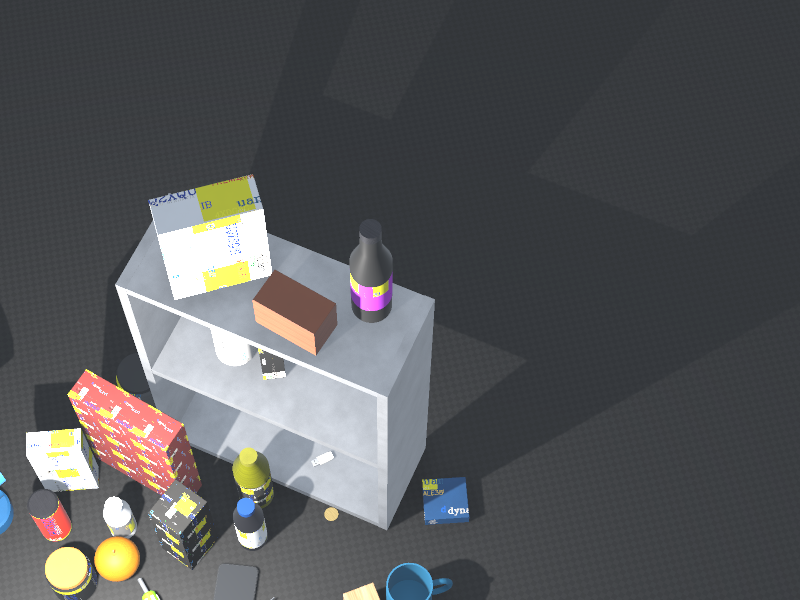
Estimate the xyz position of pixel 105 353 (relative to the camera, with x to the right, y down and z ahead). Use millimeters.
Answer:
(-546, 99, 2993)

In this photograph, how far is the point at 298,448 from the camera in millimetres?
2896

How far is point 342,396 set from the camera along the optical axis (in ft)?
8.603

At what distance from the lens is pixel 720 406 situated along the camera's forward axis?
9.700 feet

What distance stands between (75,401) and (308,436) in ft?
1.288

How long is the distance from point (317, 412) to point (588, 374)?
61.1 cm

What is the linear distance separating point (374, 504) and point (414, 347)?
573 mm

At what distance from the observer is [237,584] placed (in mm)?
2794

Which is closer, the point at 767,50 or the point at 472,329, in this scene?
the point at 472,329

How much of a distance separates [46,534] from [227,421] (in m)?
0.374

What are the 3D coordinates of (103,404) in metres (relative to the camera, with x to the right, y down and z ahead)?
(-0.483, 0.170, 2.632)

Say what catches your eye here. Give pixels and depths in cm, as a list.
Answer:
- can [49, 515]: 271.7 cm

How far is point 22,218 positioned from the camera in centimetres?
311.8

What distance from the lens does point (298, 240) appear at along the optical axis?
3101 millimetres

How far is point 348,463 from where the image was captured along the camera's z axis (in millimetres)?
2884

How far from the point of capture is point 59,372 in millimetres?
2976

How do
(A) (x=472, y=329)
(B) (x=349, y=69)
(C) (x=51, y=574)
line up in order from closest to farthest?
(C) (x=51, y=574)
(A) (x=472, y=329)
(B) (x=349, y=69)
